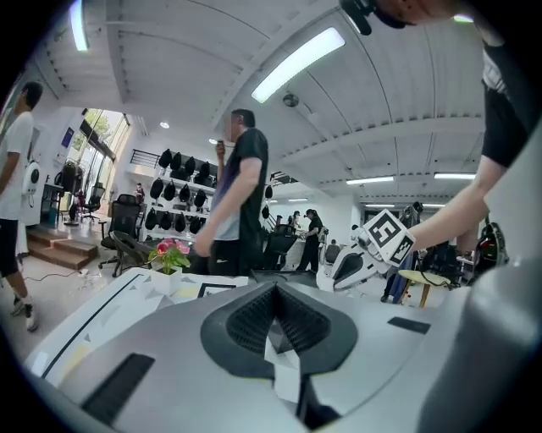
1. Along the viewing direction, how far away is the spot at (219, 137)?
2.28 m
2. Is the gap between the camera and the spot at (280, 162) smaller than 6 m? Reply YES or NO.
YES
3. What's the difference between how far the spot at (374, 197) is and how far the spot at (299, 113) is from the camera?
2.47 m
